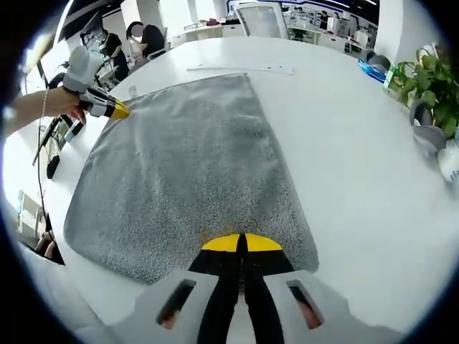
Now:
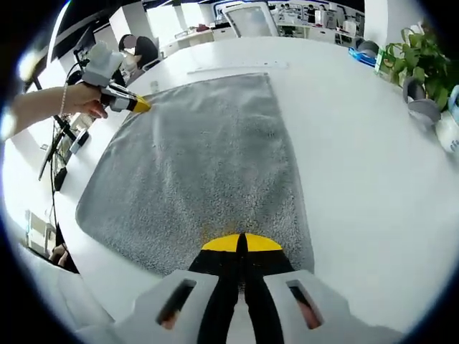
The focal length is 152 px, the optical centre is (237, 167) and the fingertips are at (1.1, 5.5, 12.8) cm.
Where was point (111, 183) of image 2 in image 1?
[97, 196]
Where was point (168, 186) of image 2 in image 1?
[158, 195]
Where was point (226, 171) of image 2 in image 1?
[217, 174]
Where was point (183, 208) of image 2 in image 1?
[178, 216]
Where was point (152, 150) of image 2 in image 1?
[136, 158]
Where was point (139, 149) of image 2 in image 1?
[122, 157]
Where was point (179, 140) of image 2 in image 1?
[164, 145]
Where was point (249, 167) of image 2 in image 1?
[240, 167]
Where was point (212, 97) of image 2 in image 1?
[193, 99]
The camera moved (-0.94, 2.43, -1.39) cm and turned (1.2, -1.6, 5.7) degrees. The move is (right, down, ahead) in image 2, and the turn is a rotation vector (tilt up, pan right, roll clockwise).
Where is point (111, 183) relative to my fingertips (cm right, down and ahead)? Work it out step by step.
Same point in image 1: (97, 196)
Lens distortion: too large to triangulate
Depth by eye ~ 18.1 cm
Right of the camera ~ -20.3 cm
Down from the camera ~ 2.7 cm
Offset = (right, down, depth) - fingertips = (-20.3, 2.7, 18.1) - (1.1, 5.5, 12.8) = (-21.4, -2.8, 5.3) cm
Between the fingers? no
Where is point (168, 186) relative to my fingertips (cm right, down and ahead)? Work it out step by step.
Same point in image 1: (158, 195)
Lens distortion: too large to triangulate
Depth by eye ~ 16.0 cm
Right of the camera ~ -7.9 cm
Down from the camera ~ 2.2 cm
Offset = (right, down, depth) - fingertips = (-7.9, 2.2, 16.0) - (1.1, 5.5, 12.8) = (-9.0, -3.3, 3.2) cm
Between the fingers? no
